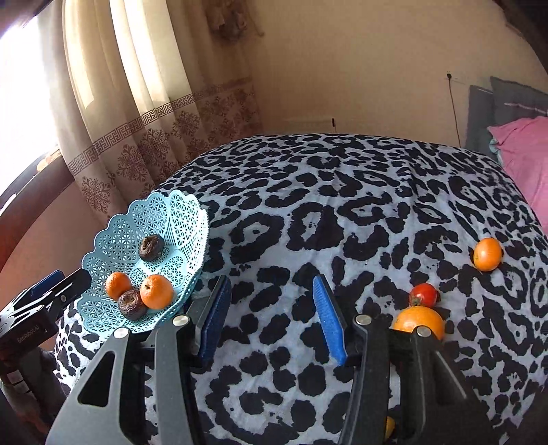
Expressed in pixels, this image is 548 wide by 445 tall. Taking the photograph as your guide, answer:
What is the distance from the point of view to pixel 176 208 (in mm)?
274

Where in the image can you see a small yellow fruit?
(389, 426)

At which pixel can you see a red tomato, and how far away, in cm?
(424, 294), 13.9 cm

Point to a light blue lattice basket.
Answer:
(178, 219)

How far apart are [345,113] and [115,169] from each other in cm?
144.2

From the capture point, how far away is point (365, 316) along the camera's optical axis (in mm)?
76

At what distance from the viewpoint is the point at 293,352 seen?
0.154 metres

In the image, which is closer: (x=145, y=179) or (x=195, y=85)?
(x=145, y=179)

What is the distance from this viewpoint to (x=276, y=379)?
0.454 feet

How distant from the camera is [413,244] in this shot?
193 mm

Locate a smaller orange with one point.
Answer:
(487,253)

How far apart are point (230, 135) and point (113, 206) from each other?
0.928 meters

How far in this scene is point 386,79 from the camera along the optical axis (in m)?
1.019

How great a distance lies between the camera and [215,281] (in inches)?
8.75

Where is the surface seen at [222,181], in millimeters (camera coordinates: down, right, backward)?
(-81, -90, -372)

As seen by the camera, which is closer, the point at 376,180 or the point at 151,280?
the point at 151,280

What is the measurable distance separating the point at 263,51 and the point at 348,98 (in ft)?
2.315

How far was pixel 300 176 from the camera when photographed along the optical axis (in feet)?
1.081

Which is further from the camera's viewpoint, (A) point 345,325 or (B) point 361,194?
(B) point 361,194

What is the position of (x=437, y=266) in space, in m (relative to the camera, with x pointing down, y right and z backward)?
(0.042, 0.174, -0.168)

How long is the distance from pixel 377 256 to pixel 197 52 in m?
1.283
